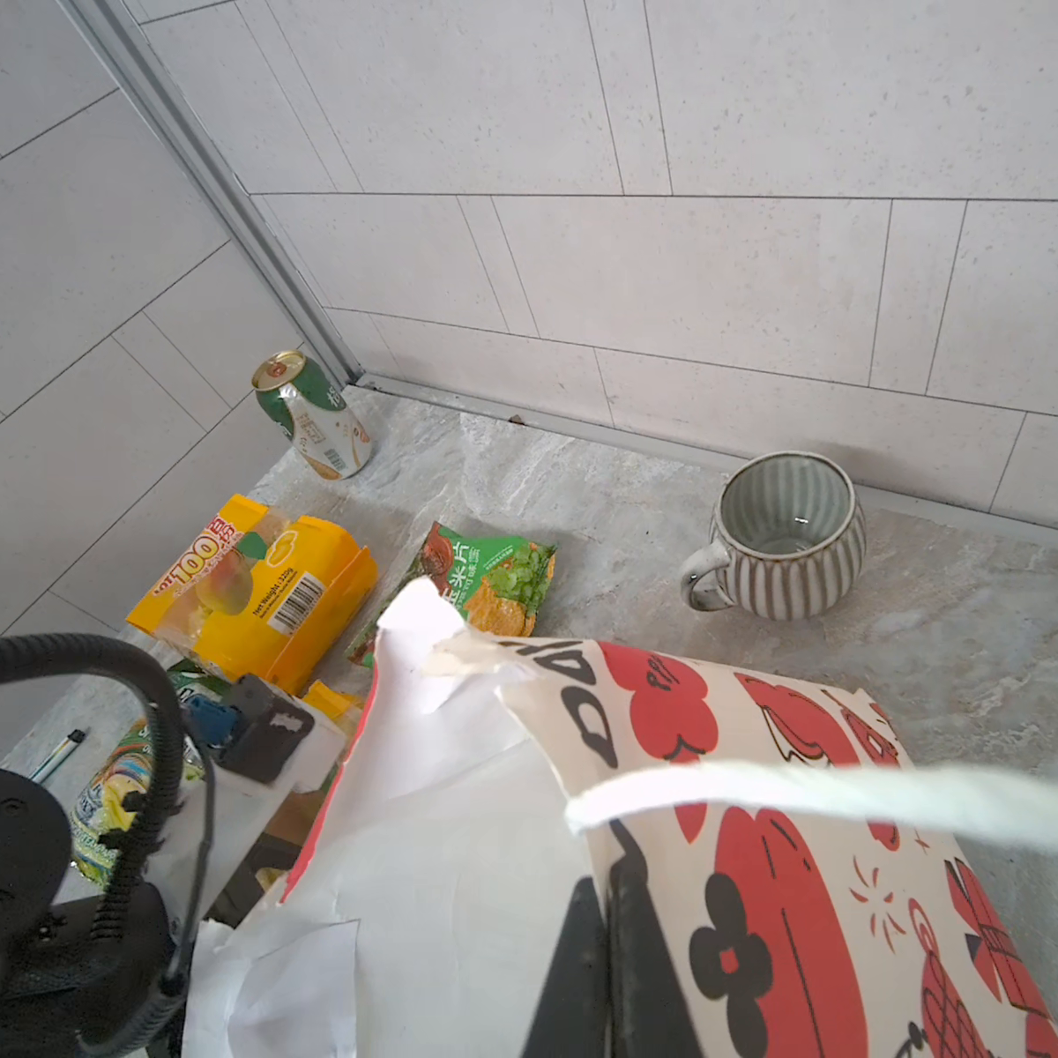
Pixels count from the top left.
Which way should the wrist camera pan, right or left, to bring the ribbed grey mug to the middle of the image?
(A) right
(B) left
A
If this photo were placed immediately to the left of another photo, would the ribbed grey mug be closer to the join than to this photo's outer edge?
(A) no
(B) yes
B
